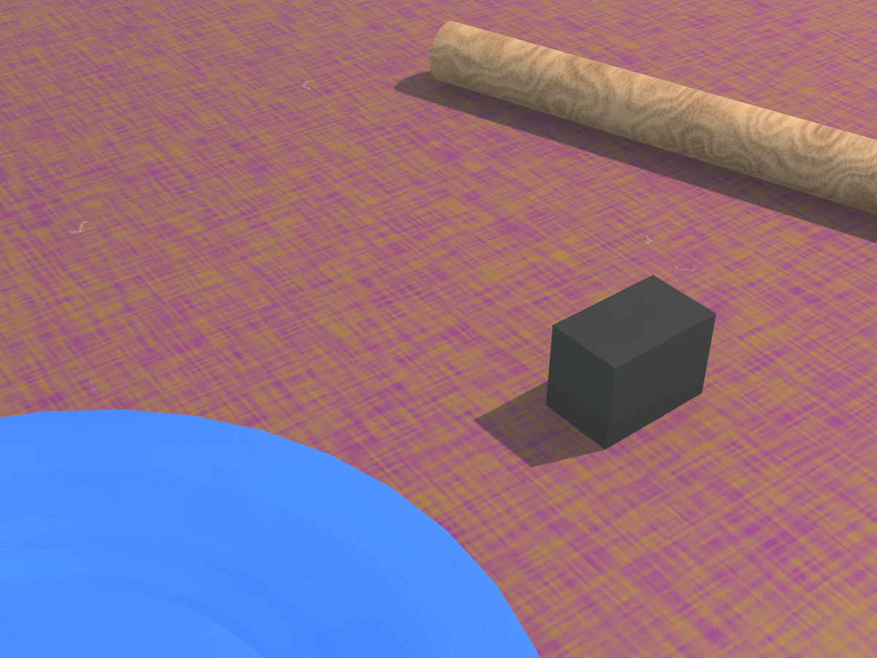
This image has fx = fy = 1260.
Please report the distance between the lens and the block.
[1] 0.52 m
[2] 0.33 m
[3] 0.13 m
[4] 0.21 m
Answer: 2
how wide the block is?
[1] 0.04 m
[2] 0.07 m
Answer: 1
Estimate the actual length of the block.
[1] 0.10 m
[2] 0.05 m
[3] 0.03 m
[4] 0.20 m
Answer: 2
